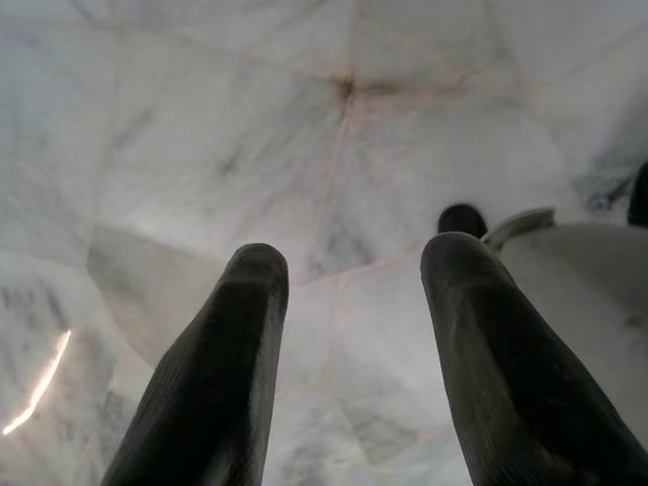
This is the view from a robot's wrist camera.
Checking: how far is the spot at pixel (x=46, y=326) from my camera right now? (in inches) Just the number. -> 30.2
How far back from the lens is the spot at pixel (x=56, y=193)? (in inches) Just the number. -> 28.2
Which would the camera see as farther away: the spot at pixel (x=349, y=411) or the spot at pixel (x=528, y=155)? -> spot at pixel (x=349, y=411)
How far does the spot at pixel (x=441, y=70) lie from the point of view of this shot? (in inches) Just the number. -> 23.2
